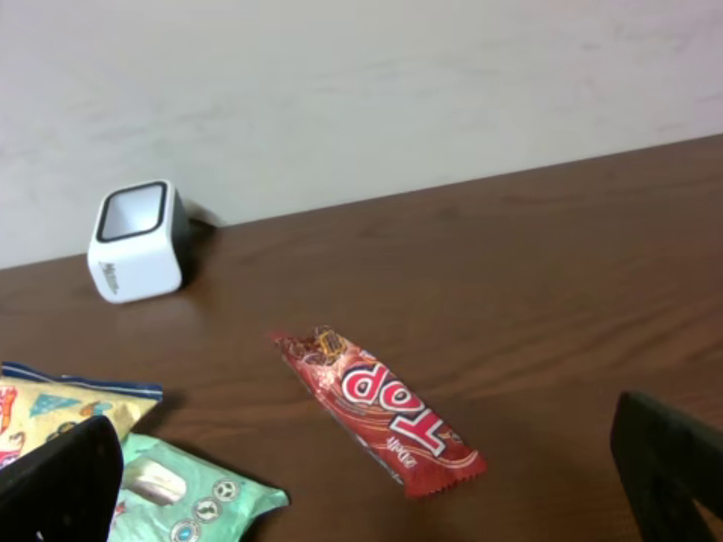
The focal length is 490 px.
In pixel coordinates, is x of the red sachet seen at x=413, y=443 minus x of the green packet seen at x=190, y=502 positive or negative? positive
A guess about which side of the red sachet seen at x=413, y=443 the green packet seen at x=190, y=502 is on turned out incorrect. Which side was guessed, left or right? right
